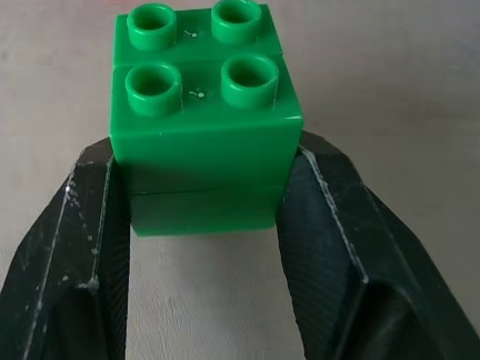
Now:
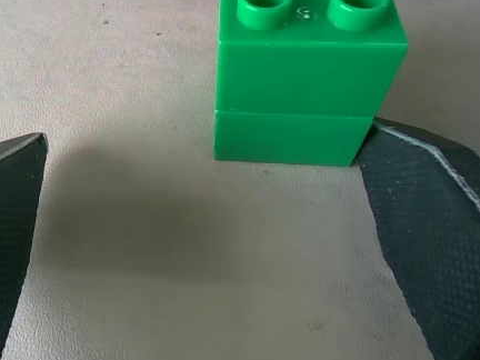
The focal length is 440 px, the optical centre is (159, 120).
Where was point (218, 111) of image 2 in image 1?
moved
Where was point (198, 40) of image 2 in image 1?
[90, 64]
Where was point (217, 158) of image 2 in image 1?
moved
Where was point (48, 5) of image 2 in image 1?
out of view
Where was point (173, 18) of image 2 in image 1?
[69, 46]
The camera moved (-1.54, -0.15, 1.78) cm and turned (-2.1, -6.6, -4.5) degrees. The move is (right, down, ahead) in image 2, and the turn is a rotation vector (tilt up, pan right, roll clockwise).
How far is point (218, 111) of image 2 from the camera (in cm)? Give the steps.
Same point in image 1: it moved, so can't triangulate
Depth ≈ 8.8 cm
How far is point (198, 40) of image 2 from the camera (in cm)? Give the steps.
Same point in image 1: (90, 64)
Lens distortion: small
With the camera's turn undone = (90, 64) rotated by (2.1, 6.6, 4.5) degrees = (146, 45)
Parallax in x = 146 − 198 = -52 px
Pixels from centre = 146 − 159 = -13 px
Depth = (focal length × move right − pixels from centre × move ahead) ÷ parallax = (440 × (-1.54) − (-13) × 1.78) ÷ (-52) = (-677.6 − (-23.14)) ÷ (-52) = -654.46 ÷ (-52) = 12.6 cm
